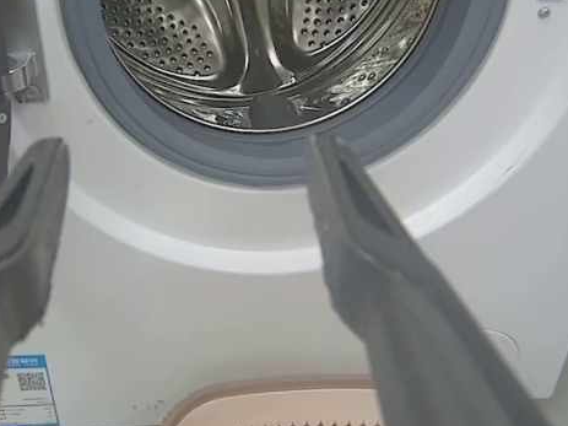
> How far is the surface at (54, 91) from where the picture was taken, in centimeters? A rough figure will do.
approximately 46 cm
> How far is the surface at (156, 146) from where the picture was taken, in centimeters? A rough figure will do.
approximately 50 cm
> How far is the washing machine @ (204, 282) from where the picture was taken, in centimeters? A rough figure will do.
approximately 56 cm
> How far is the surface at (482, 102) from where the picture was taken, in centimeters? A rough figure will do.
approximately 52 cm
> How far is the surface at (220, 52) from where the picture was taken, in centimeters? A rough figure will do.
approximately 84 cm
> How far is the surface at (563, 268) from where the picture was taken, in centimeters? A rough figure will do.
approximately 62 cm
